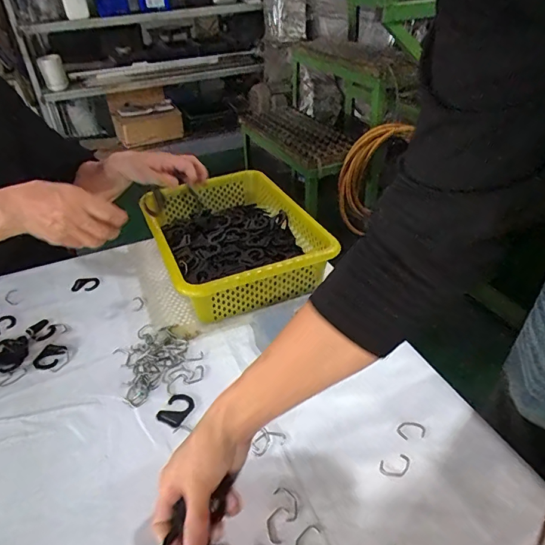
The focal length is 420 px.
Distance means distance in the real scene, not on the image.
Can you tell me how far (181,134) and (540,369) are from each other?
2636 millimetres

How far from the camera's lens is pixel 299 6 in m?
2.34

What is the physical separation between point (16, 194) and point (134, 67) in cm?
236.4

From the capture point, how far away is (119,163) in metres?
0.69

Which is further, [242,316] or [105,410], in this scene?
[242,316]

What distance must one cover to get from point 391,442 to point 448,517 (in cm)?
8.8

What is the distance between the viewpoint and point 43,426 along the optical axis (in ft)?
1.67

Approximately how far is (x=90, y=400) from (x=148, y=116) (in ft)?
7.45

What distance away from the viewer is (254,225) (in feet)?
2.61

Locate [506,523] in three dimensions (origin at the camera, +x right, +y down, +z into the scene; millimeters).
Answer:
(222, 239, 406)

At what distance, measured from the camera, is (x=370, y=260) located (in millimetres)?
349

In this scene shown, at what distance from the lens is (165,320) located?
657 mm

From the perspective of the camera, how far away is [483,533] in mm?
398

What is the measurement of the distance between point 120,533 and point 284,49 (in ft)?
8.02

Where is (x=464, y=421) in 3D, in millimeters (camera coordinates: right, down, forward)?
(219, 170, 489)

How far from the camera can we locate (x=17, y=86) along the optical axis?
207.2 cm

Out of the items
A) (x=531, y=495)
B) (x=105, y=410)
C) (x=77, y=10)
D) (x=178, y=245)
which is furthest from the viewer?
(x=77, y=10)

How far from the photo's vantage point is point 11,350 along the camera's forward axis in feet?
2.00

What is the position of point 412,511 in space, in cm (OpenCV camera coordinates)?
(13.7, 23.4, 41.6)

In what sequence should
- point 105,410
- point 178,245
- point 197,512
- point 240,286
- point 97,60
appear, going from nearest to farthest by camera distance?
point 197,512, point 105,410, point 240,286, point 178,245, point 97,60

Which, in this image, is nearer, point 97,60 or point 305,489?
point 305,489

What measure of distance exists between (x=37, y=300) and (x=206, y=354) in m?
0.33

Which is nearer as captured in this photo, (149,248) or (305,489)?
(305,489)
